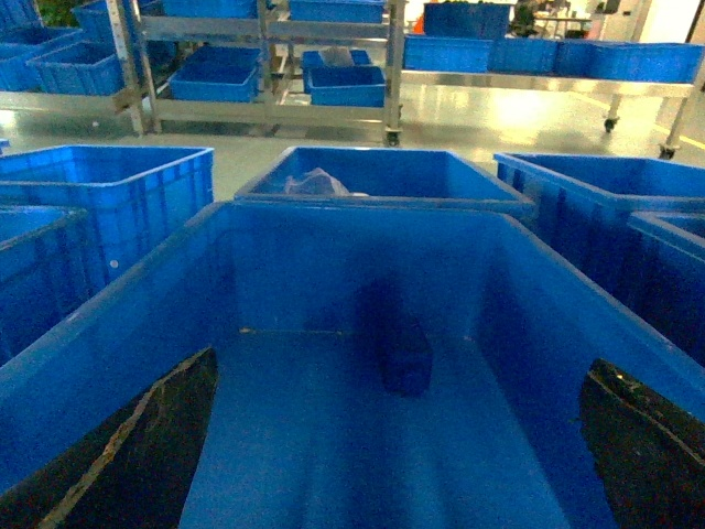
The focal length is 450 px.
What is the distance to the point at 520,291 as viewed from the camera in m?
0.412

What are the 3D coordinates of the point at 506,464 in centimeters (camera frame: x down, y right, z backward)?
(15.7, 11.6, -35.9)

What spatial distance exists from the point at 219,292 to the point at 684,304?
0.459 meters

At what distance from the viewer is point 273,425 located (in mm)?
395

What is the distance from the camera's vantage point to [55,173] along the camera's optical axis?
34.96 inches

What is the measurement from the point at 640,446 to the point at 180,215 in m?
0.797

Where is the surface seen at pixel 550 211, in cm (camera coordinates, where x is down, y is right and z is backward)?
(-9.8, 29.5, -69.8)

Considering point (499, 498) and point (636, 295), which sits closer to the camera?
point (499, 498)

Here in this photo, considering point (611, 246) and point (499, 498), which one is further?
point (611, 246)

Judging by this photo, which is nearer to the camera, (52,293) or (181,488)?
(181,488)

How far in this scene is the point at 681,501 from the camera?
0.232 feet

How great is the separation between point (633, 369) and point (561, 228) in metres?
0.452

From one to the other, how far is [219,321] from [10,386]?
276mm

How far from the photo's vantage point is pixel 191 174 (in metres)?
0.823

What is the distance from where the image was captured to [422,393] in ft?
1.416

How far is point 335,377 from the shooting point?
1.504 feet

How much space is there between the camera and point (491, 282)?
18.92 inches

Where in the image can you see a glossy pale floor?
(497, 120)
